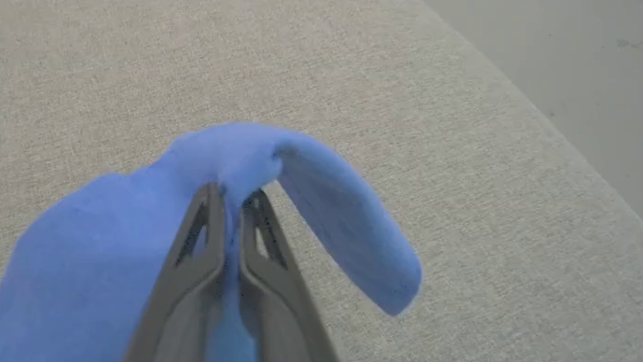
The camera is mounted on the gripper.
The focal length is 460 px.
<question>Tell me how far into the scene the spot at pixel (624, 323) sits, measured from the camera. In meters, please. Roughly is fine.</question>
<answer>Roughly 0.23 m.</answer>
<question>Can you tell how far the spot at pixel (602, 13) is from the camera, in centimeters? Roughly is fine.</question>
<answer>Roughly 93 cm.</answer>
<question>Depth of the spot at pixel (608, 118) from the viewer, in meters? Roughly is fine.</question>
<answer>Roughly 0.78 m.</answer>
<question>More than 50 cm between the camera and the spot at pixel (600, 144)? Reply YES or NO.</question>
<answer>YES.</answer>
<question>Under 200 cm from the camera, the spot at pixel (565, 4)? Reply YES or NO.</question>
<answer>YES.</answer>
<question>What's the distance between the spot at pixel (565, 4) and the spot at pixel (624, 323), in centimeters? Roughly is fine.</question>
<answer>Roughly 87 cm.</answer>
